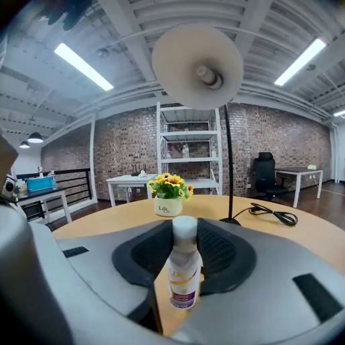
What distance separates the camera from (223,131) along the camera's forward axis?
196.8 cm

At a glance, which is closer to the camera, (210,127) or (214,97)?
(214,97)

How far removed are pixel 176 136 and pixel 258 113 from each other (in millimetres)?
2187

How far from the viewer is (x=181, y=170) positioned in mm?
2201

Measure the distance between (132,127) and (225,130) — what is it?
2223 mm

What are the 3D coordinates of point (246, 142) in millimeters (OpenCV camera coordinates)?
(1656, -679, 1884)

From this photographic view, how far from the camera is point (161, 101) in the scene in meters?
2.161

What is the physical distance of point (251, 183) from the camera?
75.81 inches

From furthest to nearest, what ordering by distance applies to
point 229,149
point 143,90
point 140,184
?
point 143,90
point 140,184
point 229,149

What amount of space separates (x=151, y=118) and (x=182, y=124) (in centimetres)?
76.5

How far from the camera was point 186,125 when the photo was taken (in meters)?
2.104

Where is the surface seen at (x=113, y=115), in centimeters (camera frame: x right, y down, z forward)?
(-166.0, -155.0, 244.6)

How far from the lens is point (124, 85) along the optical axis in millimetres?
2026

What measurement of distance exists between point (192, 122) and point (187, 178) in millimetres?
1234

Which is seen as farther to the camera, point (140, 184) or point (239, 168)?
point (239, 168)

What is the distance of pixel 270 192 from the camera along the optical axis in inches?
49.14

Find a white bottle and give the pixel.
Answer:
(184,270)

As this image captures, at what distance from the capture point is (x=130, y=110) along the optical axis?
7.620 feet
